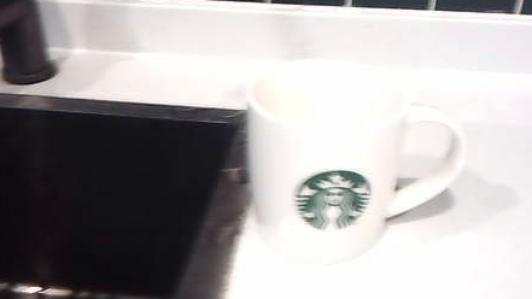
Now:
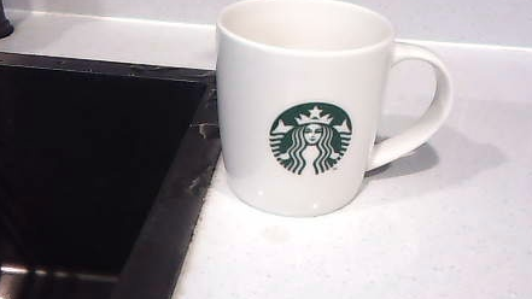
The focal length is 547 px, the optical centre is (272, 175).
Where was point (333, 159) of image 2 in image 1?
[354, 216]
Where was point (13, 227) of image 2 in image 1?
[60, 252]
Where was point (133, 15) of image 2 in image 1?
[166, 51]
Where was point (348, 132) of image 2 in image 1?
[367, 193]
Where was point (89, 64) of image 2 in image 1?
[129, 107]
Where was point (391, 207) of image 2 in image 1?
[409, 254]
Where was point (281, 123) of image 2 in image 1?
[307, 188]
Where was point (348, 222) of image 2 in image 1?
[368, 269]
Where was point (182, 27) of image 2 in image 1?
[213, 61]
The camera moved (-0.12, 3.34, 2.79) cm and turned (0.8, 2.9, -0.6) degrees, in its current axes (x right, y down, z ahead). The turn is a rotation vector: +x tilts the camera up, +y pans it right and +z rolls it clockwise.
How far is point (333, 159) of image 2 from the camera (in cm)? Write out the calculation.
Same point in image 1: (354, 216)
Lens distortion: small
Without the rotation = (354, 216) rotated by (-0.8, -2.9, 0.6) degrees = (325, 224)
Disparity in y = 224 - 159 = 65 px
Pixels from centre = 224 - 175 = 49 px
Depth = (focal length · move down - pixels from centre · move ahead) / disparity = (547 · 3.34 - 49 · 2.79) / 65 = (1826.98 - 136.71) / 65 = 1690.27 / 65 = 26.0 cm
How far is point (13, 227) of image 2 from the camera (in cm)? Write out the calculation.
Same point in image 1: (60, 252)
Lens distortion: small
Without the rotation = (60, 252) rotated by (-0.8, -2.9, 0.6) degrees = (26, 259)
Disparity in y = 259 - 227 = 32 px
Pixels from centre = 259 - 175 = 84 px
Depth = (focal length · move down - pixels from centre · move ahead) / disparity = (547 · 3.34 - 84 · 2.79) / 32 = (1826.98 - 234.36) / 32 = 1592.62 / 32 = 49.8 cm
